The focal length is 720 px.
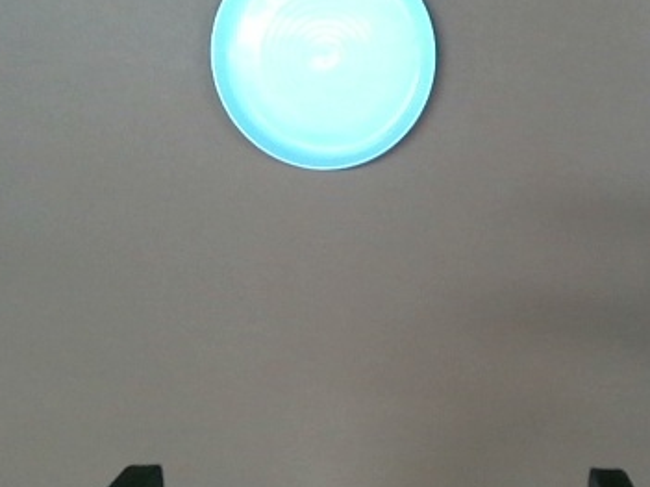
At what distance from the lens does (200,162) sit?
0.64 meters

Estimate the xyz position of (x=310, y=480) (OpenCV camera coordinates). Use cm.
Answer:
(-1.2, 22.6, 69.2)

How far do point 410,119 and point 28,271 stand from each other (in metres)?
0.37

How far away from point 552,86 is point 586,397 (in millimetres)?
282

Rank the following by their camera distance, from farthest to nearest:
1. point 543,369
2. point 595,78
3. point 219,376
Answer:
1. point 219,376
2. point 543,369
3. point 595,78

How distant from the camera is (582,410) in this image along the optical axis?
636 mm

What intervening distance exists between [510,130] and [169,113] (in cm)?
29.3

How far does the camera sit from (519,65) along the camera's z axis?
58.3 centimetres

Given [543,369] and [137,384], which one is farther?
[137,384]

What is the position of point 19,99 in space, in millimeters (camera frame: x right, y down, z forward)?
(-262, -125, 658)

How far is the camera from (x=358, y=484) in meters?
0.69

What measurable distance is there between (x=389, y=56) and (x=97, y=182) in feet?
0.92

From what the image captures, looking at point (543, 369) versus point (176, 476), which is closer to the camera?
point (543, 369)

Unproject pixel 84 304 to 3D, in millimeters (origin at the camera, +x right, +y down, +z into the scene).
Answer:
(-217, 56, 690)

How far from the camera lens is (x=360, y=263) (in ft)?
2.10

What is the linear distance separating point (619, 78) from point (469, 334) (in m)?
0.26

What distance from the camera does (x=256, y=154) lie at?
63.5cm

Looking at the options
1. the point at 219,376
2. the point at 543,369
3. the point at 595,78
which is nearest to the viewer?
the point at 595,78

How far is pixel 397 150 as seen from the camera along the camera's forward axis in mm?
614

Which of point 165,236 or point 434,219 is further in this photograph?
point 165,236

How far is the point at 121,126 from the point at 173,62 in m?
0.07

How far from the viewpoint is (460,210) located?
0.62 m

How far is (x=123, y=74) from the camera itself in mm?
639
